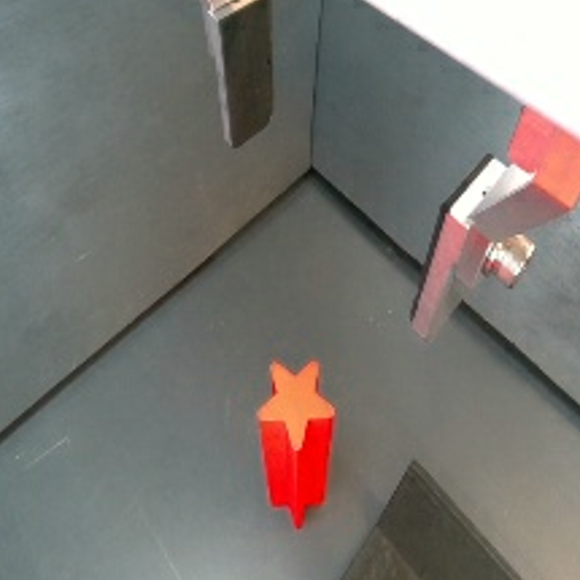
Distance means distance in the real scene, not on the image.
Please estimate how far pixel (x=381, y=244) lies from pixel (x=265, y=354). -> About 13.1cm
What's the z-distance of pixel (x=1, y=384) from the camera? -> About 29.0cm
What's the distance between pixel (x=343, y=548) and pixel (x=101, y=76)? -> About 30.0cm
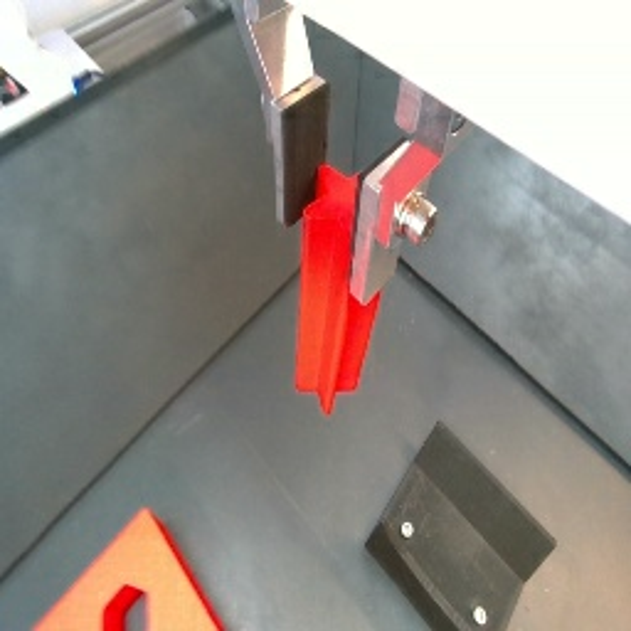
Please estimate how far pixel (x=178, y=149) lies from pixel (x=548, y=245). -> About 38.7cm
What's the z-distance of pixel (x=587, y=506) from the camera? -> About 37.2cm
What's the distance between pixel (x=30, y=260) and pixel (x=117, y=213)? -> About 7.4cm
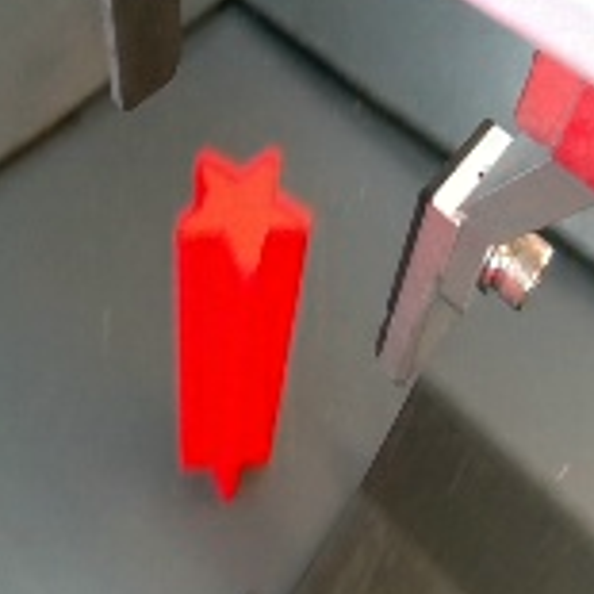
Please estimate how far pixel (x=457, y=346) lies from pixel (x=369, y=576). -> About 9.6cm
What's the z-distance of pixel (x=274, y=285) from the camera? -> About 16.6cm
What's the distance between pixel (x=461, y=128) and pixel (x=251, y=97)? -> About 11.3cm
